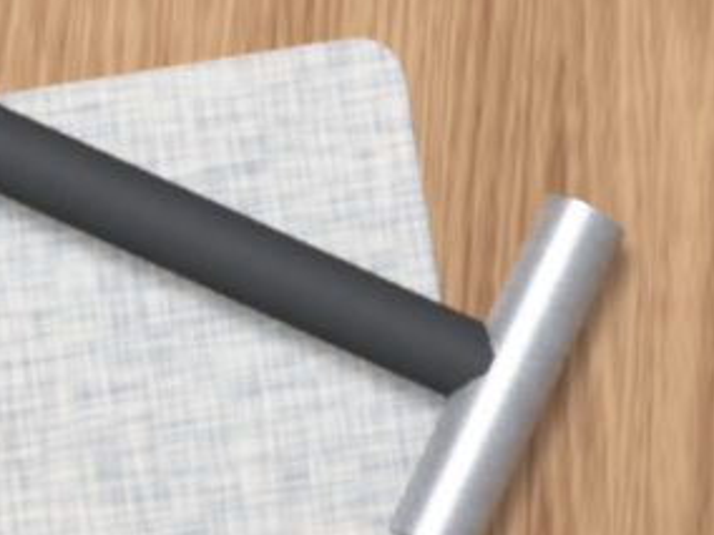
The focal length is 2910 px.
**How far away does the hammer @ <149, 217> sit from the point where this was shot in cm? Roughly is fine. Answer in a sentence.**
The hammer @ <149, 217> appears at a camera distance of 87 centimetres.

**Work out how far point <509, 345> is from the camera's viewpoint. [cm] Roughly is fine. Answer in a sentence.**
Seen from the camera, point <509, 345> lies at a depth of 85 centimetres.

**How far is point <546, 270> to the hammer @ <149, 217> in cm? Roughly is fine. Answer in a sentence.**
The vector from point <546, 270> to the hammer @ <149, 217> has a length of 12 centimetres.

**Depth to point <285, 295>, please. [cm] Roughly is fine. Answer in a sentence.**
The z-distance from the camera to point <285, 295> is 86 centimetres.

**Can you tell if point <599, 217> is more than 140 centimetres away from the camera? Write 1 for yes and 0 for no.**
0

